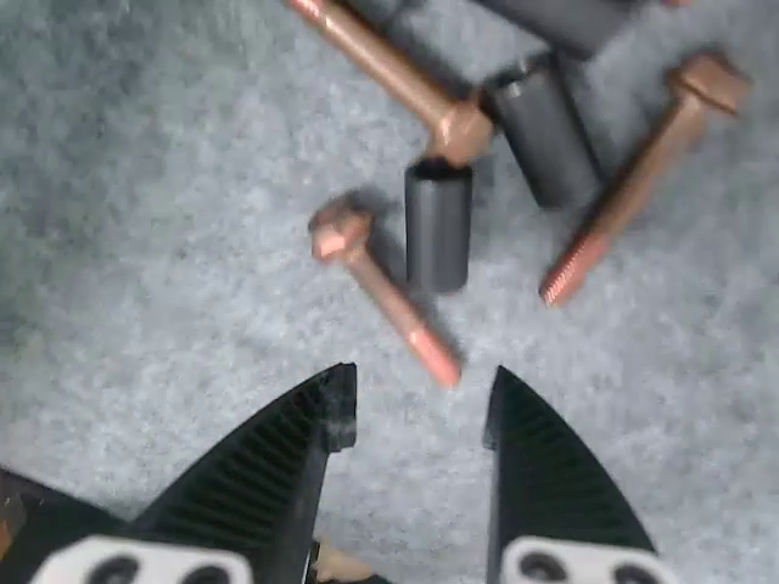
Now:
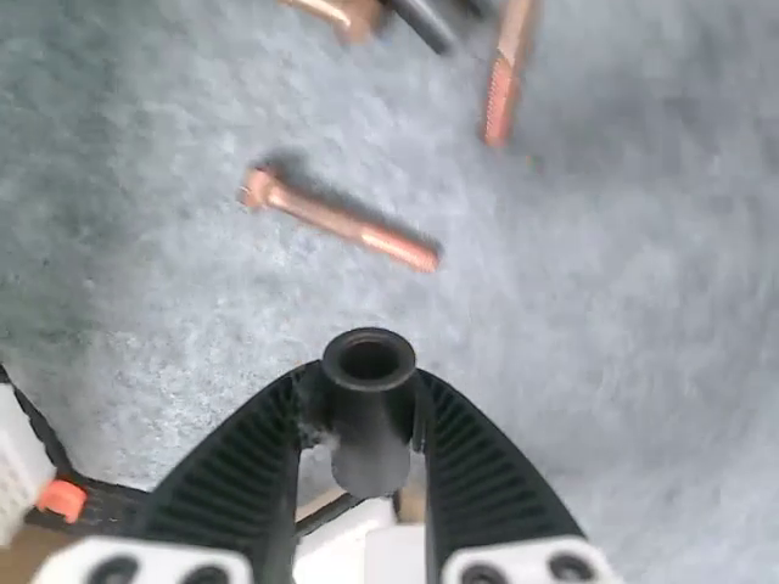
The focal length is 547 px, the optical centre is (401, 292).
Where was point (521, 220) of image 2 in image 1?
[550, 368]
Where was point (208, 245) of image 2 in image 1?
[200, 291]
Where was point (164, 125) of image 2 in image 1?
[189, 157]
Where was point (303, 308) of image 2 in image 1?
[287, 378]
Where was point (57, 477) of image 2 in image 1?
out of view
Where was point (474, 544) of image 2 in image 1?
on the gripper
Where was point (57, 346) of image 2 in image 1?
out of view
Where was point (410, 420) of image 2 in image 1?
on the gripper
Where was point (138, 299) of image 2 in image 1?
[98, 318]
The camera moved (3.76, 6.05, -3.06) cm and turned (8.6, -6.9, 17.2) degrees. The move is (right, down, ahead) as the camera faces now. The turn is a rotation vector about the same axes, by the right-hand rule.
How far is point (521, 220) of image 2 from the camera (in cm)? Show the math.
Same point in image 1: (550, 368)
Lens distortion: small
Corrected for the turn = (550, 368) rotated by (-8.6, 6.9, -17.2) degrees = (658, 396)
Parallax in y = 396 − 220 = 176 px
Pixels from centre = 396 − 292 = 104 px
Depth = (focal length × move down − pixels from centre × move ahead) ÷ parallax = (547 × 6.05 − 104 × (-3.06)) ÷ 176 = (3309.35 − (-318.24)) ÷ 176 = 3627.59 ÷ 176 = 20.6 cm
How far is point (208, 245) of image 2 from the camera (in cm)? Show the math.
Same point in image 1: (200, 291)
Lens distortion: small
Corrected for the turn = (200, 291) rotated by (-8.6, 6.9, -17.2) degrees = (289, 420)
Parallax in y = 420 − 245 = 175 px
Pixels from centre = 420 − 292 = 128 px
Depth = (focal length × move down − pixels from centre × move ahead) ÷ parallax = (547 × 6.05 − 128 × (-3.06)) ÷ 175 = (3309.35 − (-391.68)) ÷ 175 = 3701.03 ÷ 175 = 21.1 cm
